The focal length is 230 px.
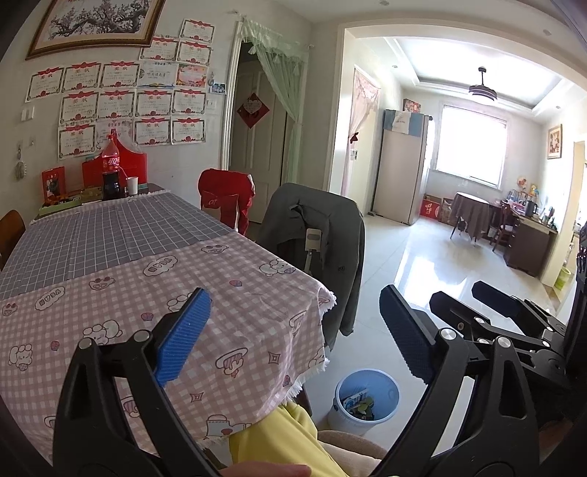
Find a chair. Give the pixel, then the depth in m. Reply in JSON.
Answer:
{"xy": [323, 235], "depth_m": 0.892}

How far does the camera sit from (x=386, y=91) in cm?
305.7

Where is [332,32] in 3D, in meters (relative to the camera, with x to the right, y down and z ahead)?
(0.412, -2.118, 1.778)

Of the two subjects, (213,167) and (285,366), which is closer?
(285,366)

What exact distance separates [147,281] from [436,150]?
474.1cm

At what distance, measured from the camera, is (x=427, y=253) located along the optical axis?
237.0 cm

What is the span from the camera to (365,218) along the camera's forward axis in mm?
3393

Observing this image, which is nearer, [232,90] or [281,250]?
[281,250]

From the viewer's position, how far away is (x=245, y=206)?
1.20 metres

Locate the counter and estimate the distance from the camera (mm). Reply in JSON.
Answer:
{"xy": [109, 257], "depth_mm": 434}

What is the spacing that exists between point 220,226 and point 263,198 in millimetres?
2029

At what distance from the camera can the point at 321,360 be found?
481 millimetres

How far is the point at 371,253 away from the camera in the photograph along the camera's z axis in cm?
230.0

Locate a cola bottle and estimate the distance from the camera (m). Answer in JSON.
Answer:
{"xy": [111, 165], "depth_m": 0.824}

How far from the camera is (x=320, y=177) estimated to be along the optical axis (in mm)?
2341

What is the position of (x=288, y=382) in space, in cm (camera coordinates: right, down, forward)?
(-1.3, 31.4, 37.8)

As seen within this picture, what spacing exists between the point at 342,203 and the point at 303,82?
189.2cm

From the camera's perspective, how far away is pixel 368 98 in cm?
256.8

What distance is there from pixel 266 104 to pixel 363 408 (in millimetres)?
2742

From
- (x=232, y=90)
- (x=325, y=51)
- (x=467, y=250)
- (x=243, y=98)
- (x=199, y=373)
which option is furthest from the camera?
(x=467, y=250)

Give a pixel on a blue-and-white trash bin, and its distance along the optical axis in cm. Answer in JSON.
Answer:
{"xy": [367, 401], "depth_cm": 70.0}
